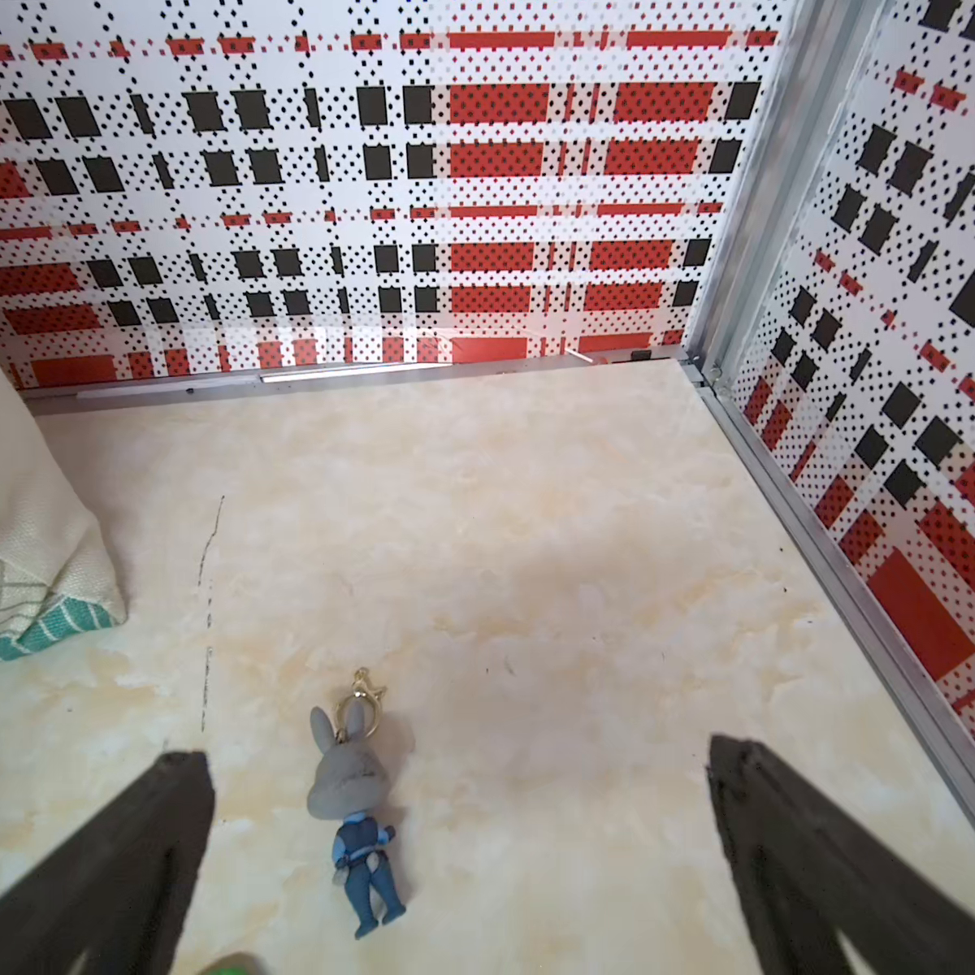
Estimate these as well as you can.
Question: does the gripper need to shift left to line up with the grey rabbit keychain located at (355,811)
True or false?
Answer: true

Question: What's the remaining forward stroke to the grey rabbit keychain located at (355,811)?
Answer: Looks like 8.5 centimeters.

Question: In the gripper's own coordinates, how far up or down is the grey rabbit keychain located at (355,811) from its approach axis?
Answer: Move the gripper 13.3 centimeters down.

